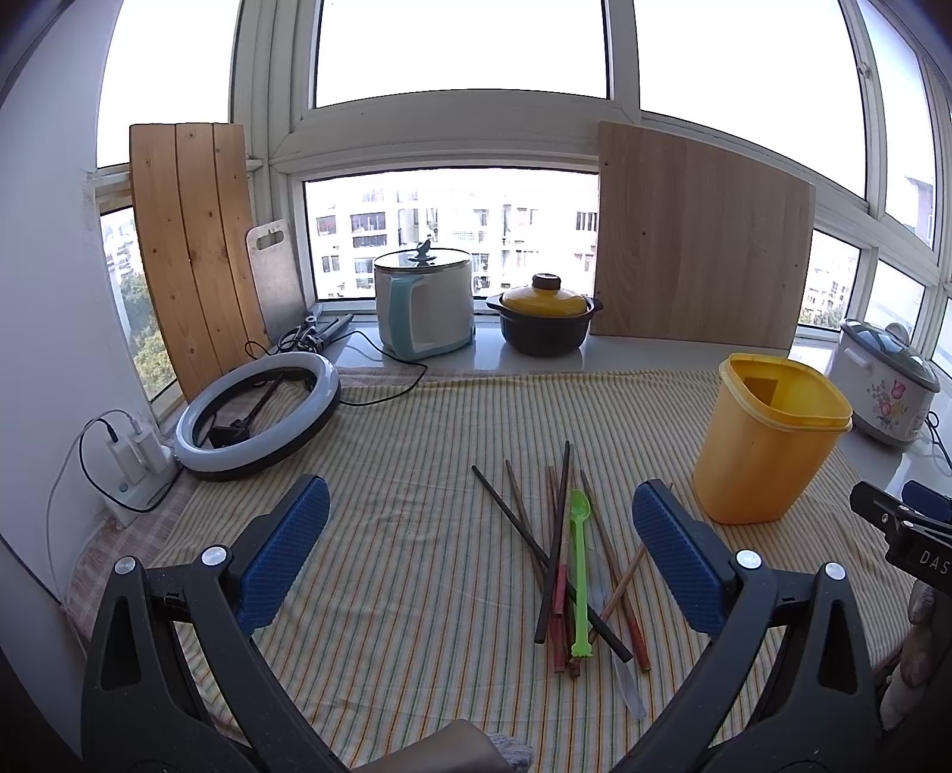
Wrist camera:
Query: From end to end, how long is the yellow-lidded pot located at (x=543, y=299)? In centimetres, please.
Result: ~13.3 cm
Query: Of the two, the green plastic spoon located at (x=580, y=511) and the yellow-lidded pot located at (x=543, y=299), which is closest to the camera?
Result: the green plastic spoon
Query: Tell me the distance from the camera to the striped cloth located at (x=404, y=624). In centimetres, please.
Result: ~22.3 cm
